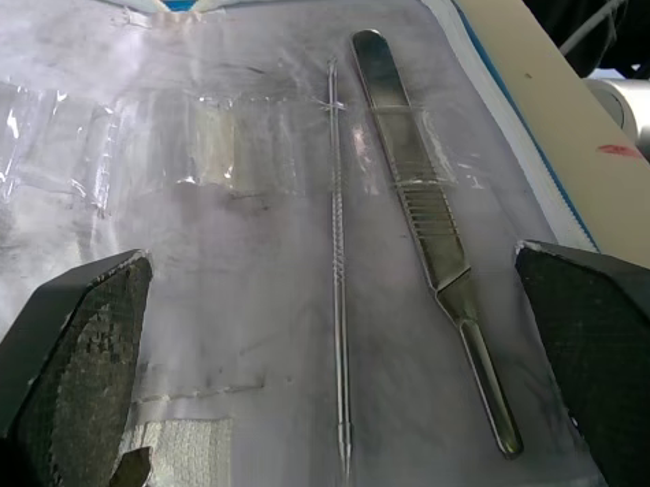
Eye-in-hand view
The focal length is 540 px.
Q1. Let me know the depth of the ribbed grip at (434,249). Measure in m.
A1. 0.107 m

Q2. Which object lies further away from the lens, the thin straight metal probe at (335,294) or the surface at (360,104)?
A2. The surface at (360,104)

Q3. If I'm looking through this camera, how far away is the surface at (207,147)? Measure in m.
A3. 0.120 m

Q4. Now determine: the surface at (449,153) or the surface at (520,34), which is farther from the camera?
A4. The surface at (520,34)

